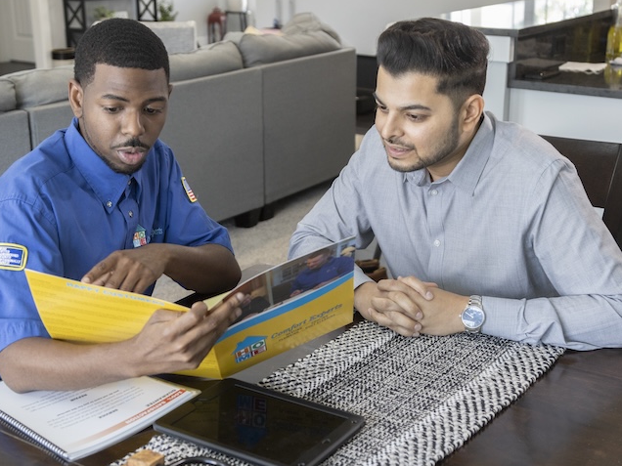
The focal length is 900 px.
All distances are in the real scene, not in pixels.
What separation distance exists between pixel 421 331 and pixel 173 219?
0.58 meters

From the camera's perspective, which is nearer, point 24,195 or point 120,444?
point 120,444

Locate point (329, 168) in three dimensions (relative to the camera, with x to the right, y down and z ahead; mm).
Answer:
(98, -348, 4844)

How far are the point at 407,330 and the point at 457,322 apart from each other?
81 mm

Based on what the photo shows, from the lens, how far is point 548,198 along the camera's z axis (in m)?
1.54

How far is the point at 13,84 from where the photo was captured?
3277 mm

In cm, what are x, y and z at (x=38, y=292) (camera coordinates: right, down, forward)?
(-35, 8, 117)

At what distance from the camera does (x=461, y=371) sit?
1.32 m

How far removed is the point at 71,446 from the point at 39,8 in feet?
26.0

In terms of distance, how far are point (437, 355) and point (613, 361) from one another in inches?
10.6

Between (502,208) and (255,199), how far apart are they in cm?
283

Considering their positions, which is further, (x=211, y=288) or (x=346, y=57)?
(x=346, y=57)

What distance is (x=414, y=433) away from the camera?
113cm

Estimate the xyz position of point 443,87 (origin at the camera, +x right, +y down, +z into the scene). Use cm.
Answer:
(23, -25, 152)

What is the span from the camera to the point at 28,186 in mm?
1402

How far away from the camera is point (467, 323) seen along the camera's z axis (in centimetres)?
143

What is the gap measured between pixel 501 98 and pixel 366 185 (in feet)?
5.09

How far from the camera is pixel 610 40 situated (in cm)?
368

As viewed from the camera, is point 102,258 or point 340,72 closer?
point 102,258

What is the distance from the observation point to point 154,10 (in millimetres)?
9372

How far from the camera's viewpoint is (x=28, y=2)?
8.86m

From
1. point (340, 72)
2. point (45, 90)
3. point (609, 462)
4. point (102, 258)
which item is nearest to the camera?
point (609, 462)

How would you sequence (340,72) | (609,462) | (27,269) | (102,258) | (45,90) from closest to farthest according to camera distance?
(609,462), (27,269), (102,258), (45,90), (340,72)
